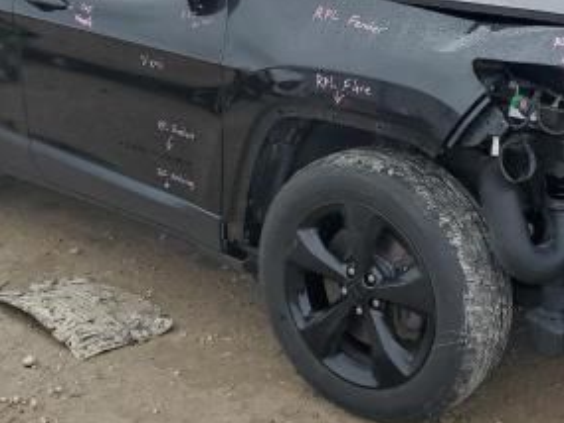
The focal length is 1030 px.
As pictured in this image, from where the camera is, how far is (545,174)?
8.88ft

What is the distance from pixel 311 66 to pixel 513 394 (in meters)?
1.26

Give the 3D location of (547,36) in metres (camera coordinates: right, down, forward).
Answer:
(0.68, -0.45, 2.59)

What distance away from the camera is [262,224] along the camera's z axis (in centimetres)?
341

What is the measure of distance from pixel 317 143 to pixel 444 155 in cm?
51

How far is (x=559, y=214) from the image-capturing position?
106 inches

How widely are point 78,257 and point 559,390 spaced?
2183 millimetres

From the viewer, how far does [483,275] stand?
2804 mm

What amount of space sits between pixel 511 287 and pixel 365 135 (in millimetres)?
651

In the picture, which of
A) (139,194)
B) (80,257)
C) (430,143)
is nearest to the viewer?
(430,143)

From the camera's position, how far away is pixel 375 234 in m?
2.96

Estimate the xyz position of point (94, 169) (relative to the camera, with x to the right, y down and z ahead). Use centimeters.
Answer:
(-70, -16, 389)

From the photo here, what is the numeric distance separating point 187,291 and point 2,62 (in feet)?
3.84

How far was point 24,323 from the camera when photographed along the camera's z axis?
3.98 metres

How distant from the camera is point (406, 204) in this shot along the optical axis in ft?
9.27

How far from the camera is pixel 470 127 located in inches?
107

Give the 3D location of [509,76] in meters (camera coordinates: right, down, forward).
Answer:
(0.60, -0.36, 2.68)

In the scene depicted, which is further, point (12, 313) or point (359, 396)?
point (12, 313)

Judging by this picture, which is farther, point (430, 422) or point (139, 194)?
point (139, 194)

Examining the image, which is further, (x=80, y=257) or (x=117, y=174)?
(x=80, y=257)

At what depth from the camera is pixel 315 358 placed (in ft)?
10.6

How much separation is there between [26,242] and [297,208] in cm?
206

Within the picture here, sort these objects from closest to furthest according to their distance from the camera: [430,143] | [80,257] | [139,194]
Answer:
[430,143], [139,194], [80,257]
